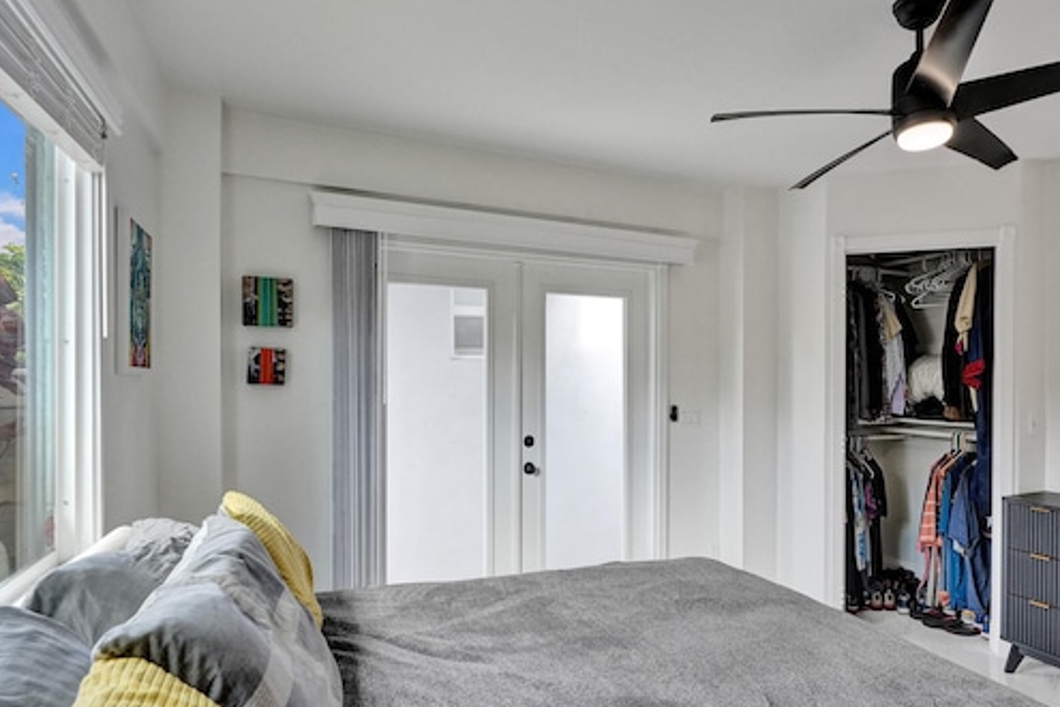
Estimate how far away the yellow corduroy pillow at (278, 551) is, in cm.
163.2
